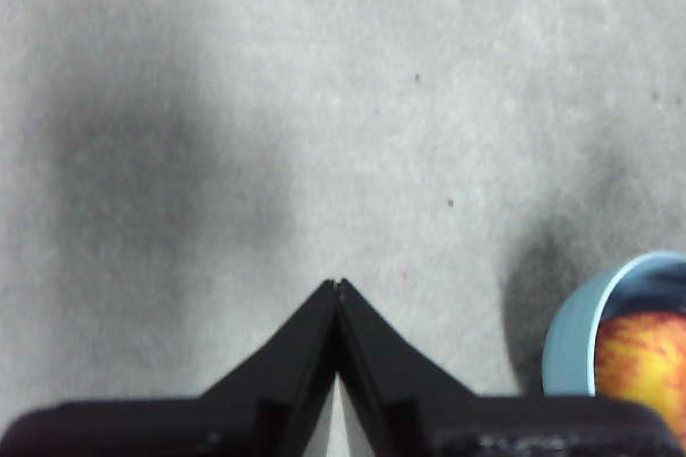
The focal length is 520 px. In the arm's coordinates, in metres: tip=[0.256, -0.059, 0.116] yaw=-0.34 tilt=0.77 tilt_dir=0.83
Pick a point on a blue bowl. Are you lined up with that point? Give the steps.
Blue bowl: pixel (655, 281)
Going straight down, the gripper lands at: (251, 328)
Offset right in the picture ~ 0.199 m
Offset up in the picture ~ 0.025 m
Picture right, in the arm's axes = (cos(yaw), sin(yaw)) = (cos(-0.34), sin(-0.34)) = (0.943, -0.333)
Picture up, in the arm's axes = (-sin(yaw), cos(yaw)) = (0.333, 0.943)
Move = offset right * picture right + offset up * picture up = 0.199 * (0.943, -0.333) + 0.025 * (0.333, 0.943) = (0.196, -0.043) m
New position = tip + move = (0.256, -0.059) + (0.196, -0.043) = (0.452, -0.102) m
Length of the move = sqrt(0.196**2 + (-0.043)**2) = 0.201 m
Lined up (within 0.02 m)? 0.201 >= 0.02, so no
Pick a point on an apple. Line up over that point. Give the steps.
Apple: pixel (645, 350)
Going straight down, the gripper lands at: (251, 328)
Offset right in the picture ~ 0.164 m
Offset up in the picture ~ -0.010 m
Picture right, in the arm's axes = (cos(yaw), sin(yaw)) = (cos(-0.34), sin(-0.34)) = (0.943, -0.333)
Picture up, in the arm's axes = (-sin(yaw), cos(yaw)) = (0.333, 0.943)
Move = offset right * picture right + offset up * picture up = 0.164 * (0.943, -0.333) + (-0.010) * (0.333, 0.943) = (0.151, -0.064) m
New position = tip + move = (0.256, -0.059) + (0.151, -0.064) = (0.407, -0.123) m
Length of the move = sqrt(0.151**2 + (-0.064)**2) = 0.164 m
Lined up before the move (within 0.02 m)? 0.164 >= 0.02, so no
